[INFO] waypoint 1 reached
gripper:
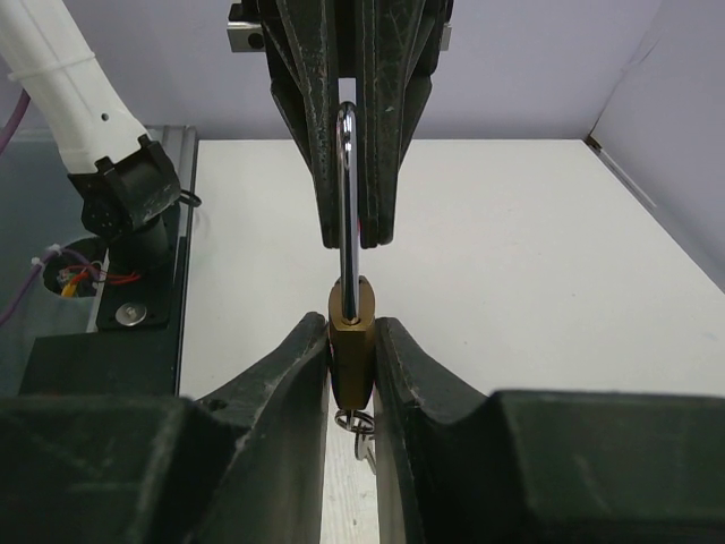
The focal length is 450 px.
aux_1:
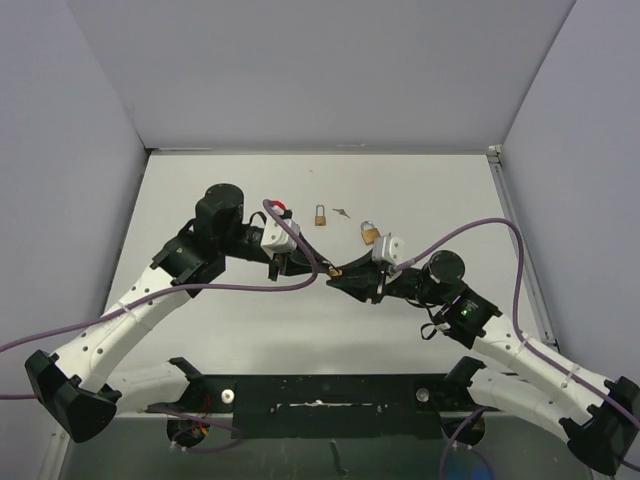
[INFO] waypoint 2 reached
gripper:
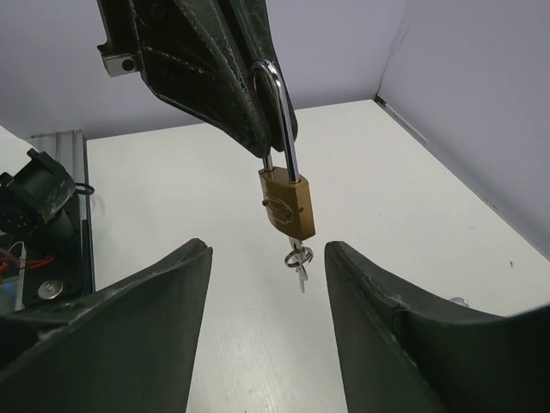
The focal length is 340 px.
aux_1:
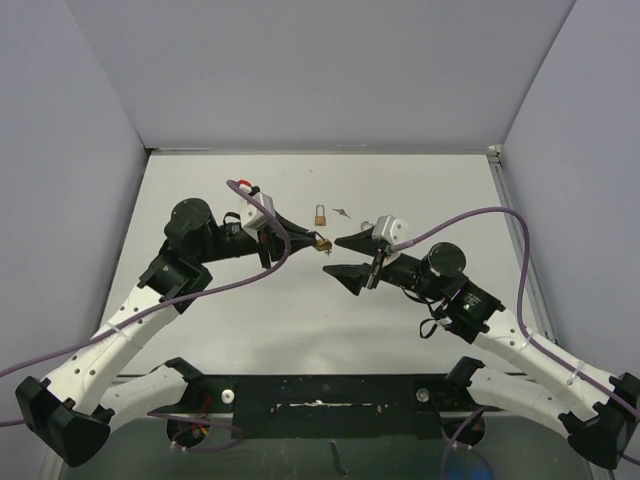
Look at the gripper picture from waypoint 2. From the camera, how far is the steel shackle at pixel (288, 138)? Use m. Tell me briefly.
Somewhere near 0.139m.

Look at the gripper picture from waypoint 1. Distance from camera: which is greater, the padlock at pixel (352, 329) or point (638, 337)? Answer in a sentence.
Point (638, 337) is more distant.

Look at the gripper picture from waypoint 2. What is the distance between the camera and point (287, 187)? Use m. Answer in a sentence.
That's 0.137m.

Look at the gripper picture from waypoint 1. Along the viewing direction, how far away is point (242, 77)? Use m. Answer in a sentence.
Its depth is about 0.672m.

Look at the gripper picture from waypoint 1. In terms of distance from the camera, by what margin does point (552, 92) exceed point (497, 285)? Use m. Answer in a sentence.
It's 0.230m farther away.

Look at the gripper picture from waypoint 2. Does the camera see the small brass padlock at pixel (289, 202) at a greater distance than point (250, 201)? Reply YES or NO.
NO

